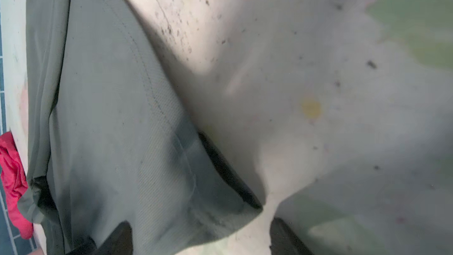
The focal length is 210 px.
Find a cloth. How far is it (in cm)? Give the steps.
Pixel: (7, 153)
Endpoints: (1, 135), (27, 238)
Apparent size = √((27 - 1)² + (238 - 135)²) = 106 px
Real size ≈ 29.6 cm
Depth = focal length · real size / apparent size = 210 · 29.6 / 106 = 58.6 cm
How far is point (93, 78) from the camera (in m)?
0.19
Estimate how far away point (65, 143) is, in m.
0.27
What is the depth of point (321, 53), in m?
0.07
